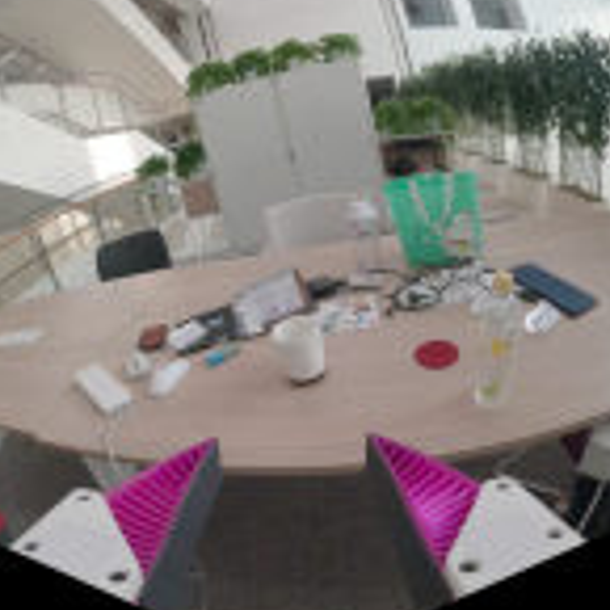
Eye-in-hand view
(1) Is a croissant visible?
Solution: no
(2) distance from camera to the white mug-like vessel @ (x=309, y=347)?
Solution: 0.65 m.
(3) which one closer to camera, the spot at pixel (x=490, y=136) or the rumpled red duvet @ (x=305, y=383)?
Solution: I don't see a rumpled red duvet.
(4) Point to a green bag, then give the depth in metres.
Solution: (x=435, y=212), 0.95 m
